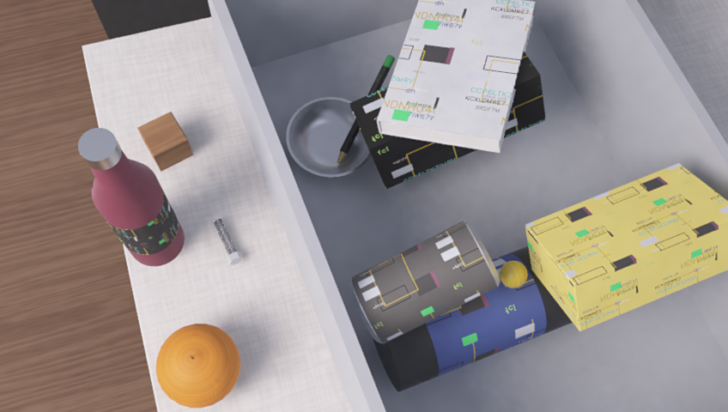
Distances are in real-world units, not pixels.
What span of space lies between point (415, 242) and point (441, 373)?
160 millimetres

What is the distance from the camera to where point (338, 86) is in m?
0.89

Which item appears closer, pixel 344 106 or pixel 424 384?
pixel 424 384

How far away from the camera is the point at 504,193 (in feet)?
2.80

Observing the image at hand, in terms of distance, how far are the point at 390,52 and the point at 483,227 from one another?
24.7 cm

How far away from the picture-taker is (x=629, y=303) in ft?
2.15

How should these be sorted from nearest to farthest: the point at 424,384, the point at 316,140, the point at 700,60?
the point at 424,384, the point at 316,140, the point at 700,60

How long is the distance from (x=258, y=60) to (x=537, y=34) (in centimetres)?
34.7

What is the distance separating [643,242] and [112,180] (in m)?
0.45

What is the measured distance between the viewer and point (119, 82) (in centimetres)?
88.4

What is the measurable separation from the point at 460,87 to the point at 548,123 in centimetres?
20.5

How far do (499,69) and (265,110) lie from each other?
23.1 centimetres

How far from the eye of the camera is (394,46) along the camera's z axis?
3.013 ft

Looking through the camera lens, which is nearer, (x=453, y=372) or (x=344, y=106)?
(x=453, y=372)

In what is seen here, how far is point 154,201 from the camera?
683 millimetres

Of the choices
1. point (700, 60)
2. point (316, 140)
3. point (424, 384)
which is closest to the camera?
point (424, 384)

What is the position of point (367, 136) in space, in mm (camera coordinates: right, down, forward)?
(4, -70, 755)

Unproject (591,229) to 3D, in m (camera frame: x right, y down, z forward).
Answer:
(0.203, 0.021, 0.667)

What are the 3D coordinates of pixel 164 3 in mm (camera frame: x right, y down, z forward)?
(-334, -338, 1256)

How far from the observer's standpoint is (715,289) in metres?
0.77

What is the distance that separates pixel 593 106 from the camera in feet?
2.89

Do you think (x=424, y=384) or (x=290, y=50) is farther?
(x=290, y=50)

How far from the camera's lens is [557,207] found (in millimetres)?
849
